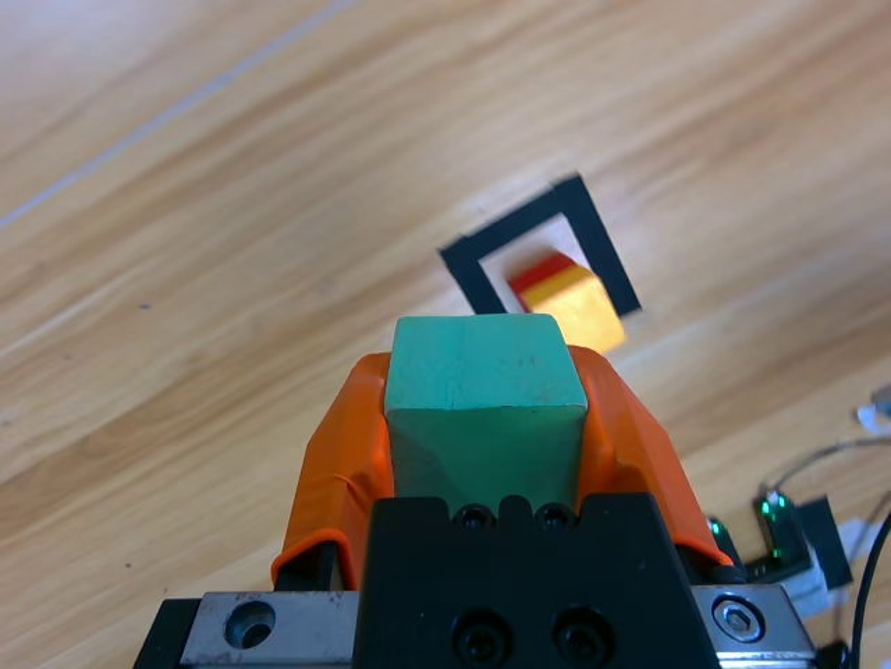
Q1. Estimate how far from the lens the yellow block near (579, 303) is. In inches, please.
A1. It's roughly 11.3 inches from the lens.

